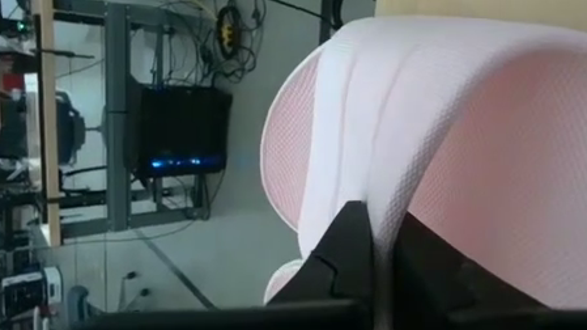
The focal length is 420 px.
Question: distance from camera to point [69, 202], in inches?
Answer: 94.8 inches

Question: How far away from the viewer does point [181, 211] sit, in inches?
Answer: 103.3 inches

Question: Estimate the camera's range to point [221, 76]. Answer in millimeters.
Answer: 2418 millimeters

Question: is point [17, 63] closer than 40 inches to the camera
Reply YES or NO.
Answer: NO

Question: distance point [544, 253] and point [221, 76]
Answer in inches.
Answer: 93.9 inches

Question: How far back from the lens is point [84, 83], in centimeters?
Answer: 241.6 centimeters

